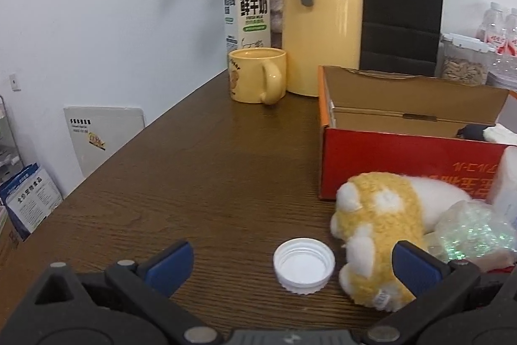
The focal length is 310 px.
<question>Using a camera frame where z increases straight out from the lens, is the z value of the white bottle cap at <303, 263> smaller than that of the yellow mug?
Options: no | yes</question>
<answer>yes</answer>
<question>Under the rule 'ignore the white bottle cap at <303, 263> unless it is the nearer of it and the yellow mug to the lens', is the white bottle cap at <303, 263> ignored?
Options: no | yes</question>
<answer>no</answer>
